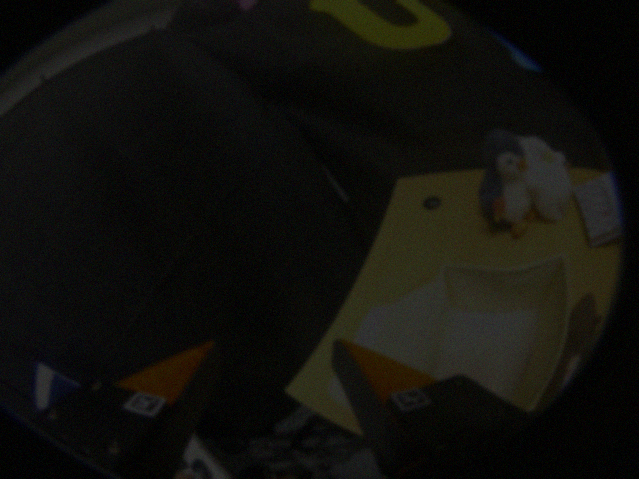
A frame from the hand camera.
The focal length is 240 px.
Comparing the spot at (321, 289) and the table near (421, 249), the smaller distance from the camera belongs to the table near (421, 249).
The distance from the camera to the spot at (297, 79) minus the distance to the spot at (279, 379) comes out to -0.262 m.
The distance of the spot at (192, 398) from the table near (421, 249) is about 0.557 m.
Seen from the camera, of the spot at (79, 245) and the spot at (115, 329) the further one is the spot at (115, 329).
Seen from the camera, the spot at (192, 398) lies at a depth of 0.070 m.
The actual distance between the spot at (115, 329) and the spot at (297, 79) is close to 1.091 m.
